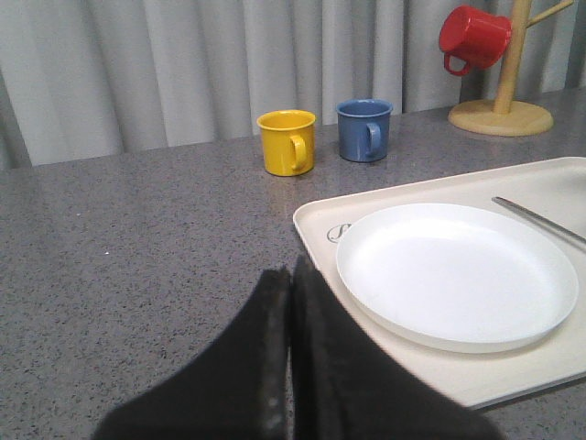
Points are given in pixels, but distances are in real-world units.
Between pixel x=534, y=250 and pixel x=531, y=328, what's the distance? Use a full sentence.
Measured in 3D, the distance from pixel x=534, y=250 to pixel x=531, y=328 is 0.089 m.
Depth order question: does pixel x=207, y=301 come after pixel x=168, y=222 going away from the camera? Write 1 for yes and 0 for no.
0
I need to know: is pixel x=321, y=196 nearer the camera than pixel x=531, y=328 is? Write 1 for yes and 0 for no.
0
